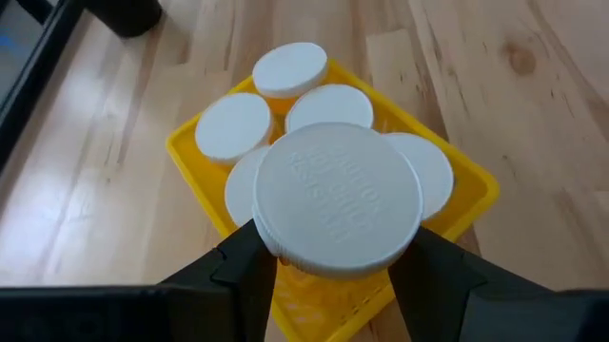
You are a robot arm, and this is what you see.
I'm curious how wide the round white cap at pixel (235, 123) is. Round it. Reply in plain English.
The round white cap at pixel (235, 123) has a width of 4 centimeters.

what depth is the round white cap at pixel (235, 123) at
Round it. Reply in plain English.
Seen from the camera, the round white cap at pixel (235, 123) lies at a depth of 17 centimeters.

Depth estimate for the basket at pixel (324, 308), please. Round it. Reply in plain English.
The basket at pixel (324, 308) sits 13 centimeters from the camera.

